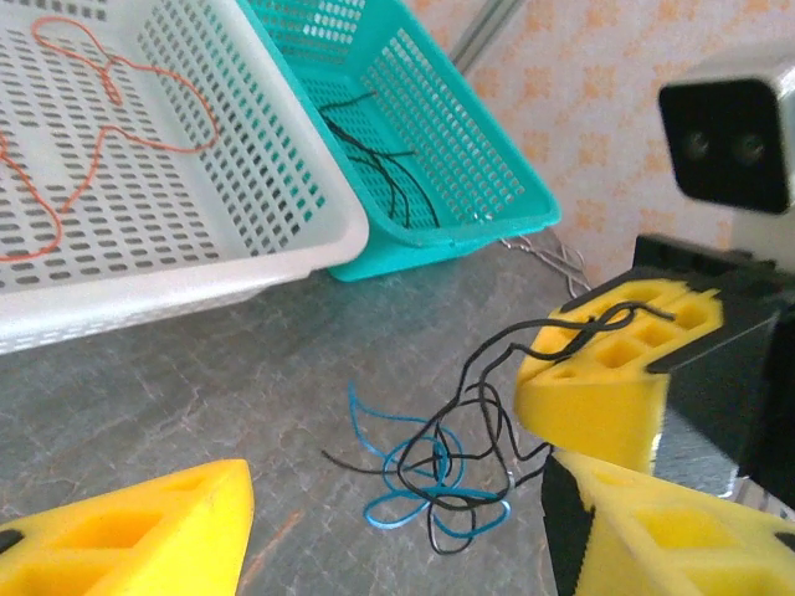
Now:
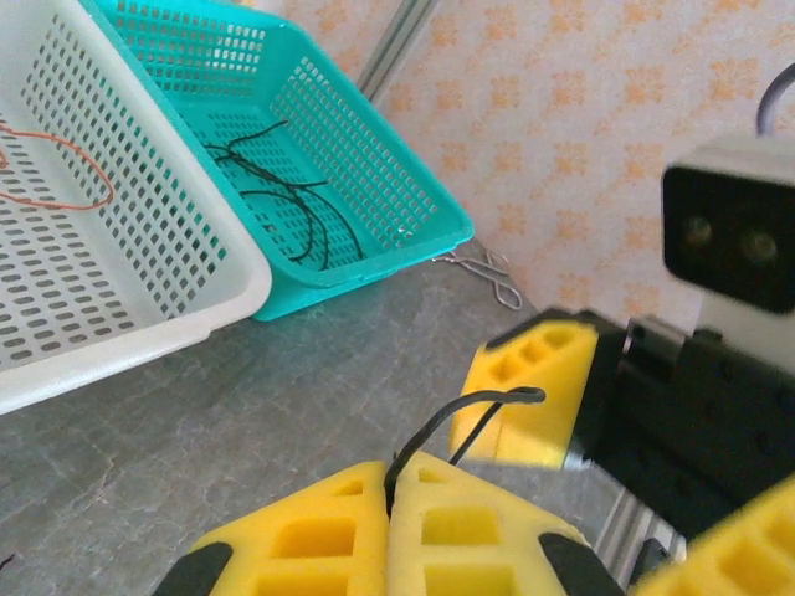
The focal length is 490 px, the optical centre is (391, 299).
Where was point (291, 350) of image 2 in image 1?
[367, 313]
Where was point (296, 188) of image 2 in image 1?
[380, 157]
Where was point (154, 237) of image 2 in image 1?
[252, 183]
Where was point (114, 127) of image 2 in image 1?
[225, 72]
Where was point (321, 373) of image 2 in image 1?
[394, 339]
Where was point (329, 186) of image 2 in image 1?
[413, 160]
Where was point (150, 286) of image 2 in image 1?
[243, 231]
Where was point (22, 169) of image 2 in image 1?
[134, 109]
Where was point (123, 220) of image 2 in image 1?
[223, 165]
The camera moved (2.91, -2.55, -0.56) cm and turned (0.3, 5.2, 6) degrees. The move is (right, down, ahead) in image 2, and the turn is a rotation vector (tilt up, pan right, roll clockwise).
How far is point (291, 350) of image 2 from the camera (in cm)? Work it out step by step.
Match in image 1: (367, 313)
Lens distortion: small
With the camera's turn undone = (367, 313) rotated by (-0.3, -5.2, -6) degrees = (324, 320)
Shift in x = 324 - 291 = 33 px
Pixels from centre = 324 - 391 = -67 px
Depth = (focal length * move right - pixels from centre * move ahead) / shift = (490 * 2.91 - (-67) * (-0.56)) / 33 = (1425.9 - 37.52) / 33 = 1388.38 / 33 = 42.1 cm
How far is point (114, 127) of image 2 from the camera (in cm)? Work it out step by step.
Match in image 1: (225, 72)
Lens distortion: small
With the camera's turn undone = (225, 72) rotated by (-0.3, -5.2, -6) degrees = (150, 88)
Shift in y = 88 - 127 = -39 px
Pixels from centre = 88 - 299 = -211 px
Depth = (focal length * move down - pixels from centre * move ahead) / shift = (490 * (-2.55) - (-211) * (-0.56)) / (-39) = (-1249.5 - 118.16) / (-39) = -1367.66 / (-39) = 35.1 cm
